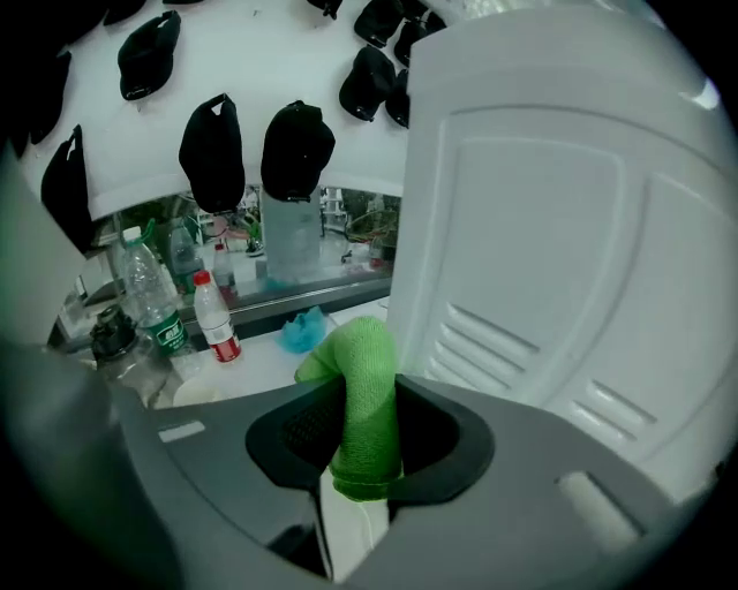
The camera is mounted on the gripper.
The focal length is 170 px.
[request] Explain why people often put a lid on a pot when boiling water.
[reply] A lid traps heat, so the water boils faster and uses less energy.
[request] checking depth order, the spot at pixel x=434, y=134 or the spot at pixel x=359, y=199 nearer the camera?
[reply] spot at pixel x=434, y=134
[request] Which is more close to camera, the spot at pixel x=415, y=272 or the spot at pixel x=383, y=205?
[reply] spot at pixel x=415, y=272
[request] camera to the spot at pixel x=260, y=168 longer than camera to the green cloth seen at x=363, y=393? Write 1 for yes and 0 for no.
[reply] 1
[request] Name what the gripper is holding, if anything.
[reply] A green cloth
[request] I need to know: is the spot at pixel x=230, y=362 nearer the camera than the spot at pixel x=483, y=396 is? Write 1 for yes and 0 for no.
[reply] 0
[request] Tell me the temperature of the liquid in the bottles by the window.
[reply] Can't tell from the photo
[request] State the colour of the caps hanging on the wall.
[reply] Black
